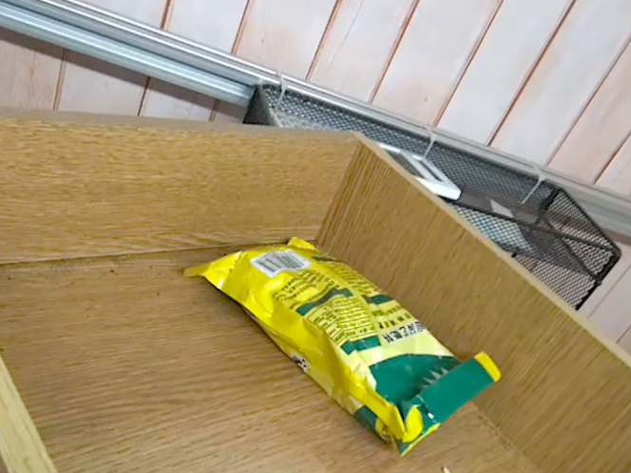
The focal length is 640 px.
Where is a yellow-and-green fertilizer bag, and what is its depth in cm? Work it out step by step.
Position in the image: (335, 323)
Edges: (248, 248), (453, 412)
Span in the image = sqrt((453 - 248)^2 + (412 - 248)^2) = 263 px
Real span: about 14.0 cm
Distance = focal length * real span / span in the image = 640 * 14.0 / 263 = 34.1 cm
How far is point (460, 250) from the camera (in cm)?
36.3
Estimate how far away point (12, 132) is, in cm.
28.9
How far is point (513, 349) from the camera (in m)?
0.350
